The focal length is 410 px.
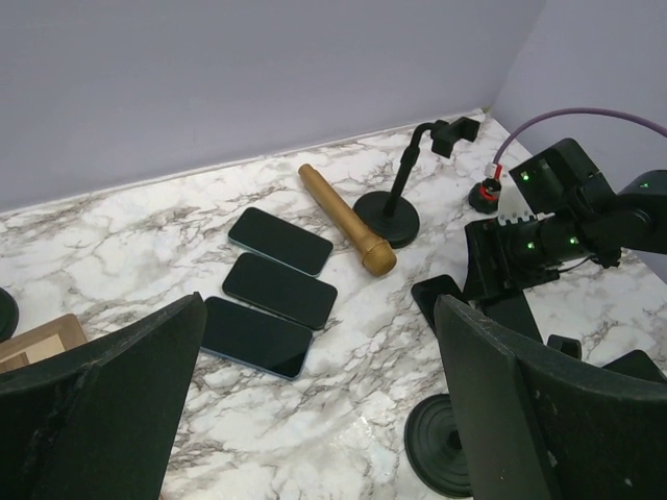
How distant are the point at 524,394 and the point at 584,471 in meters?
0.018

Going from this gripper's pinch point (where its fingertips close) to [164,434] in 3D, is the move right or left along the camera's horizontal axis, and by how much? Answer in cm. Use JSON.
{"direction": "left", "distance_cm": 4.3}

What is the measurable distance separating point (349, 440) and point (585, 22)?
79.8 centimetres

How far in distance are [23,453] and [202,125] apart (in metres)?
0.617

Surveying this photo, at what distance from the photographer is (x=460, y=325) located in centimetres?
12.2

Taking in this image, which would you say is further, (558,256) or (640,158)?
(640,158)

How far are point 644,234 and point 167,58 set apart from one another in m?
0.567

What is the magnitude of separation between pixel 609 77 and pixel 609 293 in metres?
0.380

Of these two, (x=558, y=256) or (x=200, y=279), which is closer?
(x=558, y=256)

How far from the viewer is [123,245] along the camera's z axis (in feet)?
1.850

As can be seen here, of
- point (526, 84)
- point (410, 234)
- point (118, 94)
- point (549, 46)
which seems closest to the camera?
point (118, 94)

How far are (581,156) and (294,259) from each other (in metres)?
0.371

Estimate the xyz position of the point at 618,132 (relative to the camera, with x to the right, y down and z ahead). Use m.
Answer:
(0.505, -0.219, 0.722)

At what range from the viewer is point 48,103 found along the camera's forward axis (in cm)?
49.2

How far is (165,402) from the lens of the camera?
0.117 meters

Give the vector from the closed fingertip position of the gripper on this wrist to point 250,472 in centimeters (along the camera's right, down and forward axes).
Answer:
(-8.4, 21.1, 27.9)

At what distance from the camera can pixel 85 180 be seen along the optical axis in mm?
596

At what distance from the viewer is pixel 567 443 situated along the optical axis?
66 millimetres

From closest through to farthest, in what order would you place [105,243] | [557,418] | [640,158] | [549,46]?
[557,418] < [105,243] < [640,158] < [549,46]

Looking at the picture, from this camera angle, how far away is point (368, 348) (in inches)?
20.99

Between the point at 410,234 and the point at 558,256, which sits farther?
the point at 410,234

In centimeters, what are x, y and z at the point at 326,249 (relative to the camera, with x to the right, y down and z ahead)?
(-1.4, -0.8, 60.5)

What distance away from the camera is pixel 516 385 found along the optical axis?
84 mm

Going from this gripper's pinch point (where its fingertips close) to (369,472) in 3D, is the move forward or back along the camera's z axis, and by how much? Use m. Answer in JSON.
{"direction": "forward", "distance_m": 0.297}

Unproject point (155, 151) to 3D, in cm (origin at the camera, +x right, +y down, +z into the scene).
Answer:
(-27.3, -15.7, 61.5)

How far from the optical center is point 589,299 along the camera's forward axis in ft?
2.105

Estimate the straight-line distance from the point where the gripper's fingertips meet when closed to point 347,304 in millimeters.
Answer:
421
